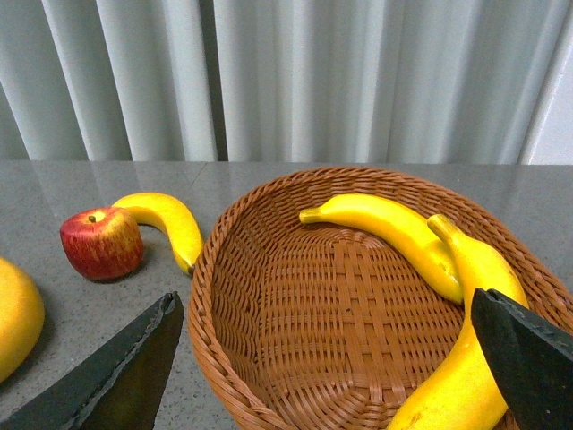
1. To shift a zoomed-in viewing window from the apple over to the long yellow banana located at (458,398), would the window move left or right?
right
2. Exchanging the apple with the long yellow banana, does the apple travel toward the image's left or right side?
right
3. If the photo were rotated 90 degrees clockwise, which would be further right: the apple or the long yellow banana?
the apple
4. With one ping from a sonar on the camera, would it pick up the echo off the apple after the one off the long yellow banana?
yes
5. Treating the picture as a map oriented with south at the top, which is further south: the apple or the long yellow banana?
the apple
